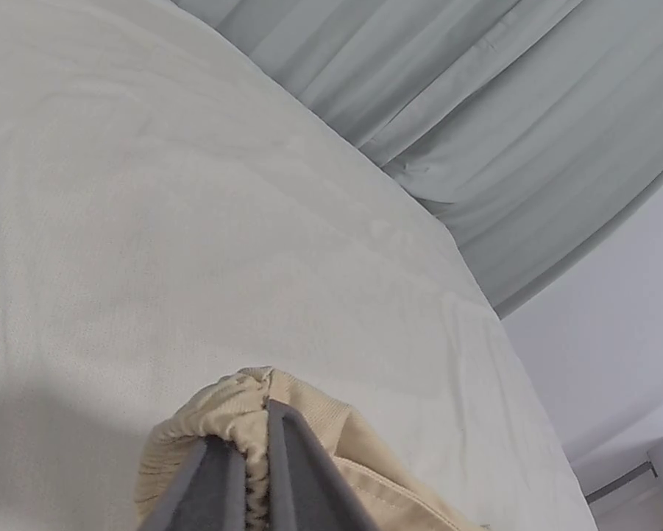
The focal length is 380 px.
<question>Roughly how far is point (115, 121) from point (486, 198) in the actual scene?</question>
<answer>153.4 cm</answer>
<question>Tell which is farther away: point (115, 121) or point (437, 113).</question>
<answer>Point (437, 113)</answer>
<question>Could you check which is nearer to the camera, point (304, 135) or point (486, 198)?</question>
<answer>Point (304, 135)</answer>
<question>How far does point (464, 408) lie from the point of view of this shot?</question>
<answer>54.7 cm</answer>
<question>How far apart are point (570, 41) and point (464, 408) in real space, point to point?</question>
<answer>131.0 cm</answer>
